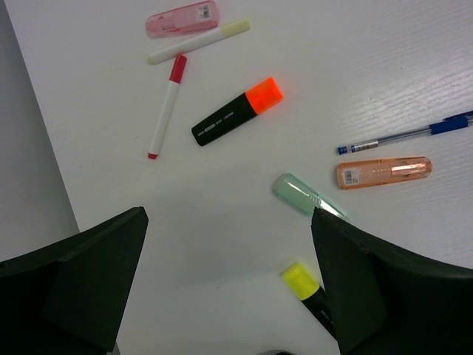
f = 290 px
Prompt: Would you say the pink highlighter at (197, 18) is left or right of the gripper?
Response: Left

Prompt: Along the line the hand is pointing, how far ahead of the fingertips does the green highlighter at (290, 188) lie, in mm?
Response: 103 millimeters

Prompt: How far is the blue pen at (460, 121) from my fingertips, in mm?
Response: 245 millimeters

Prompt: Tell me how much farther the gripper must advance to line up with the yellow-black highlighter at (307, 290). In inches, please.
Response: 0.9 inches

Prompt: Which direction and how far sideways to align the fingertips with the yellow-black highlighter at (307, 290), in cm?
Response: Right: 7.9 centimeters

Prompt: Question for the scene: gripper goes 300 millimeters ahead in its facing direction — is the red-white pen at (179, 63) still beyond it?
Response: No

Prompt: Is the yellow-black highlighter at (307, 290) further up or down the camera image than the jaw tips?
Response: Down

